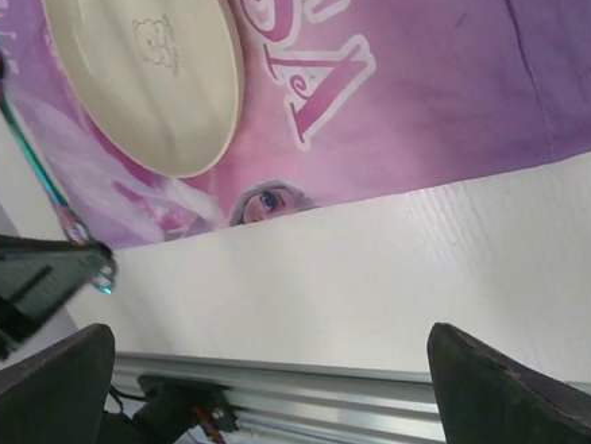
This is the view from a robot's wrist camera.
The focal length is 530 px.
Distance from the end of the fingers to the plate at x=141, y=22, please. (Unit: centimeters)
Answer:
It's 32.7 cm.
